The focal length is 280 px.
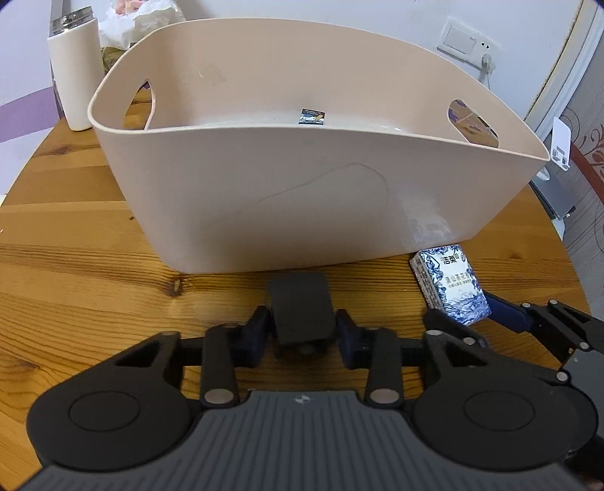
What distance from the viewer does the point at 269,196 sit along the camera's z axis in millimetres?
112

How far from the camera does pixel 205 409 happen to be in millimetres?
55

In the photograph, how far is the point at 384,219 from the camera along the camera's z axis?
14.7cm

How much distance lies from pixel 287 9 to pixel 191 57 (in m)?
0.34

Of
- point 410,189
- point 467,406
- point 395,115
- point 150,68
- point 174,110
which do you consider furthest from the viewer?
point 395,115

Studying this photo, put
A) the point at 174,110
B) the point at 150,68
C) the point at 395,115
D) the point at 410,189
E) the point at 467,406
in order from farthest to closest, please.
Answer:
the point at 395,115, the point at 174,110, the point at 150,68, the point at 410,189, the point at 467,406

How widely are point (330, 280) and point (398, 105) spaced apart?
0.24 m

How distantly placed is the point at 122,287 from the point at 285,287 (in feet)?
0.38

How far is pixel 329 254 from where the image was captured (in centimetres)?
17.3

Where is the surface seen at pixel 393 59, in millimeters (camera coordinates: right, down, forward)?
(99, -204, 249)

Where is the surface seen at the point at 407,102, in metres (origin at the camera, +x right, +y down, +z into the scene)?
(0.125, -0.170, 0.287)

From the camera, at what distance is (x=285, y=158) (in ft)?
0.31

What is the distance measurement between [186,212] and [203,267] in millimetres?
55

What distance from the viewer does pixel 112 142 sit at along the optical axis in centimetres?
7.7

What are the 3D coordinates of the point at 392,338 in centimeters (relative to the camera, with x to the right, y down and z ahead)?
(3.2, 3.3, 9.2)

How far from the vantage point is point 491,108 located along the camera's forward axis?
7.89 inches

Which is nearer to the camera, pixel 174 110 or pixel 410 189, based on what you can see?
pixel 410 189

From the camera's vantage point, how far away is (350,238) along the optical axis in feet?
0.52

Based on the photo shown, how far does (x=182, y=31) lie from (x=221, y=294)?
0.733 ft

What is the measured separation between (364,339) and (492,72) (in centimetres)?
75.6

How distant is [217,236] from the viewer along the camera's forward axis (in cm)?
13.2

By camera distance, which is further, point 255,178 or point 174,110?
point 174,110
